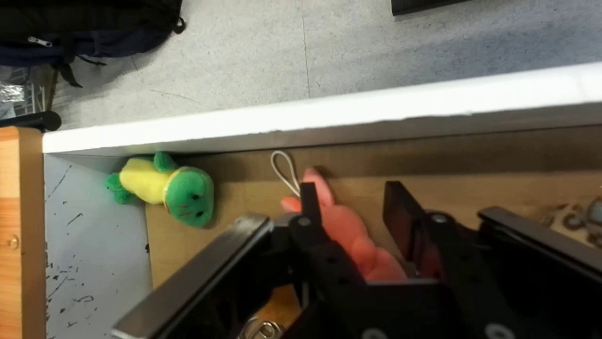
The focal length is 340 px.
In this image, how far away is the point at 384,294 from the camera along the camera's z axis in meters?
0.090

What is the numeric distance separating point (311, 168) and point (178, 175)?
0.084 meters

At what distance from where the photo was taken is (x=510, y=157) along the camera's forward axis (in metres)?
0.169

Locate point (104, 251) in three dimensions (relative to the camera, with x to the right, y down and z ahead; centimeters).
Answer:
(-13.5, 5.6, 23.7)

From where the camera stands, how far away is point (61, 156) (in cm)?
21.1

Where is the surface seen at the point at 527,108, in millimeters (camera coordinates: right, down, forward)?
(72, -19, 110)

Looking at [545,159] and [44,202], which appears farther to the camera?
[44,202]

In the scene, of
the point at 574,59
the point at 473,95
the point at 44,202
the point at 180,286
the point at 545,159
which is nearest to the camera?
the point at 180,286

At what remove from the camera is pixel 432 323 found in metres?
0.080

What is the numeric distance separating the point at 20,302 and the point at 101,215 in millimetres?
65

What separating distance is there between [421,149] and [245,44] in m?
0.696

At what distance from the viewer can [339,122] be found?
13.3cm

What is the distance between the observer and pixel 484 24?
0.600 metres

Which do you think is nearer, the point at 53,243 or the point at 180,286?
the point at 180,286

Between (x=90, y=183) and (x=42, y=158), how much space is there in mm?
32

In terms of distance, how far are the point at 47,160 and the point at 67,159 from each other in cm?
1.1

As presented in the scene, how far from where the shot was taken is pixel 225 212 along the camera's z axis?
0.789ft

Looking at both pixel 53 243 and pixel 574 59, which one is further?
pixel 574 59

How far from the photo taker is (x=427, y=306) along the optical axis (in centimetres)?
8.5

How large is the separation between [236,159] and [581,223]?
0.612 feet

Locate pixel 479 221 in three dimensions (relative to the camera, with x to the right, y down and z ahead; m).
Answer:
(0.092, 0.027, 0.177)

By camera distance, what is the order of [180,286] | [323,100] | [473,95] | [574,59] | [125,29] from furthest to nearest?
[125,29] > [574,59] > [323,100] > [473,95] > [180,286]

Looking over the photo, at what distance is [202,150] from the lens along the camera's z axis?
0.219 meters
